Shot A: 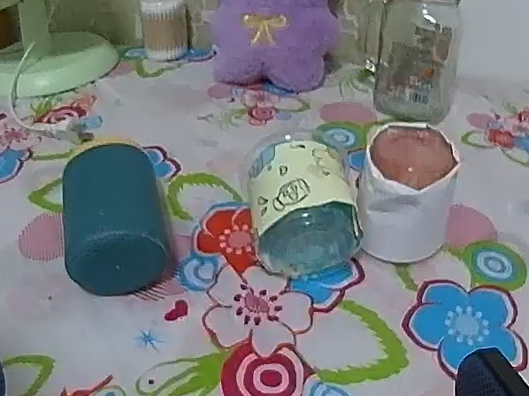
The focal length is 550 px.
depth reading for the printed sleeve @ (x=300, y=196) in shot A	31.5 centimeters
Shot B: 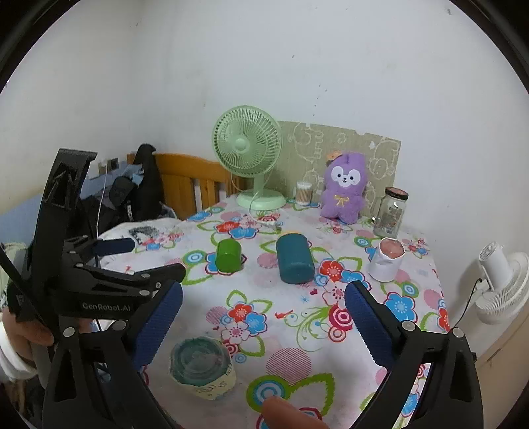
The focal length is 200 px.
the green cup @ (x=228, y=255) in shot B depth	36.7 centimeters
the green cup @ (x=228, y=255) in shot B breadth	4.6 centimeters
